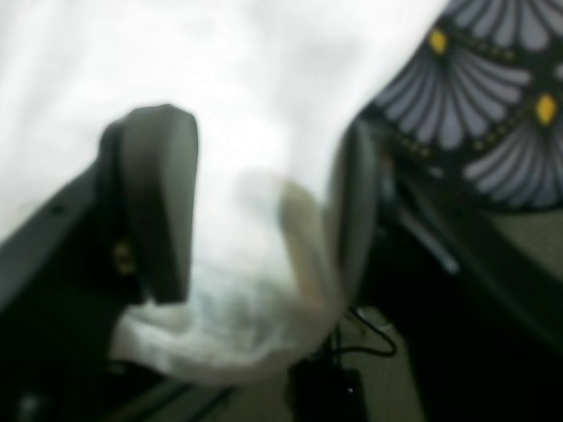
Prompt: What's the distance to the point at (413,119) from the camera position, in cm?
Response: I'd estimate 11.0 centimeters.

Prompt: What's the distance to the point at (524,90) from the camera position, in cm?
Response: I'd estimate 10.8 centimeters.

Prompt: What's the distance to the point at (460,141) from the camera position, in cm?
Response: I'd estimate 11.2 centimeters.

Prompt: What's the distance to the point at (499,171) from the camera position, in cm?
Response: I'd estimate 11.3 centimeters.

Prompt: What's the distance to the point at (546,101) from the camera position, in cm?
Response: I'd estimate 10.6 centimeters.

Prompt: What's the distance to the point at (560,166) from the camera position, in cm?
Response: I'd estimate 11.0 centimeters.

